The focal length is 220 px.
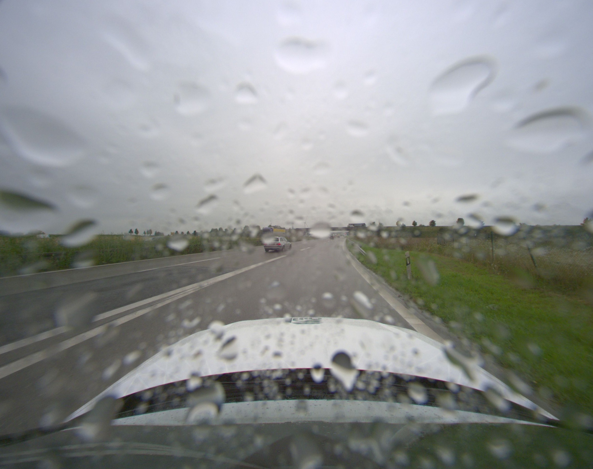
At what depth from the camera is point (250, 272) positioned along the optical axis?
28.9ft

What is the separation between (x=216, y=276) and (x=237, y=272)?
3.71 ft

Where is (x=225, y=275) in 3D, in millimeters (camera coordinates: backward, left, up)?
(-8252, 2814, -1540)

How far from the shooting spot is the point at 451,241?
62.0ft

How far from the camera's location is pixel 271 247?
1837 cm

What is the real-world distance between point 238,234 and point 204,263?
19.3 m

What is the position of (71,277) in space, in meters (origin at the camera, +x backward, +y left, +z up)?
(-7.74, 8.01, -1.51)

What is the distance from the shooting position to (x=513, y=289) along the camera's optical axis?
6.62 meters

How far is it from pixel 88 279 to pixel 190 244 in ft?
38.4

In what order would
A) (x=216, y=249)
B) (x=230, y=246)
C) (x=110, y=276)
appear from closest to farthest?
1. (x=110, y=276)
2. (x=216, y=249)
3. (x=230, y=246)

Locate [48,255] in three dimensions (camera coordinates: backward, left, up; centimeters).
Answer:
(-982, 1115, -96)

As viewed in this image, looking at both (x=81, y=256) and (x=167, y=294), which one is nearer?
(x=167, y=294)

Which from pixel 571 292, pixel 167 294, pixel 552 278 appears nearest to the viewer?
pixel 167 294

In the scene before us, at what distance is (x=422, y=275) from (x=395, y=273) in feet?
3.74

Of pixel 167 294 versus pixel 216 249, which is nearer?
pixel 167 294

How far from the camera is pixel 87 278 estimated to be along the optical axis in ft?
25.0

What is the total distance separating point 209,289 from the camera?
604 cm

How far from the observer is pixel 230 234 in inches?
1170

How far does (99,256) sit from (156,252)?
3.67 meters

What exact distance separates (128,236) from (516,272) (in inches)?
821

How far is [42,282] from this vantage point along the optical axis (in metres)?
7.09

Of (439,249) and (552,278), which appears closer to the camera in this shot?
(552,278)

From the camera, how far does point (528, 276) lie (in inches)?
305
